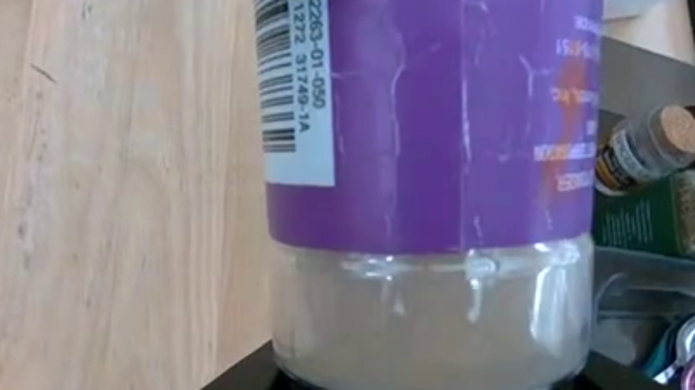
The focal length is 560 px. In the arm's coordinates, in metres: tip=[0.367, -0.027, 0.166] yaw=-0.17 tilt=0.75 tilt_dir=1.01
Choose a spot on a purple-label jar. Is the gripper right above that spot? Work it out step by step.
Purple-label jar: at (430, 39)
Spot straight below the gripper: (416, 352)
Gap right in the picture ≈ -0.022 m (as if seen from straight overhead; perspective puts the point's pixel right of the landing spot)
Gap up in the picture ≈ 0.026 m
Picture right, in the arm's axes = (cos(yaw), sin(yaw)) = (cos(-0.17), sin(-0.17)) = (0.986, -0.169)
Picture up, in the arm's axes = (-sin(yaw), cos(yaw)) = (0.169, 0.986)
Move = gap right · picture right + gap up · picture up = -0.022 · (0.986, -0.169) + 0.026 · (0.169, 0.986) = (-0.017, 0.029) m
Goal = tip + move = (0.367, -0.027) + (-0.017, 0.029) = (0.350, 0.002) m
Distance to move = √((-0.017)² + 0.029²) = 0.034 m
Lined up (within 0.02 m)? 0.034 ≥ 0.02, so no
